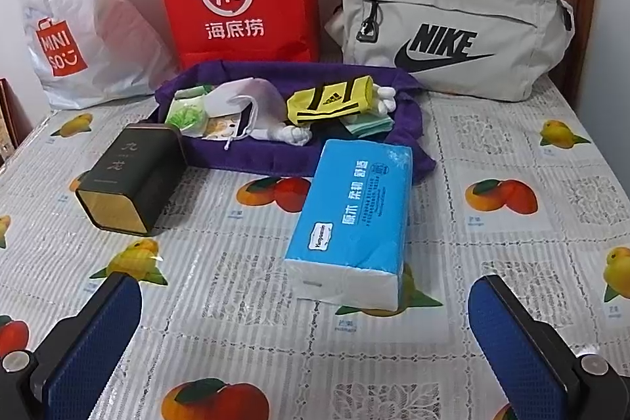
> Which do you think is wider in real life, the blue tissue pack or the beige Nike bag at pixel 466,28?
beige Nike bag
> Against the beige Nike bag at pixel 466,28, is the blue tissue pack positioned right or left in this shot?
left
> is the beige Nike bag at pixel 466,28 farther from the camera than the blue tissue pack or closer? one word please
farther
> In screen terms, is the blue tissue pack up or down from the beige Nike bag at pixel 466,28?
down
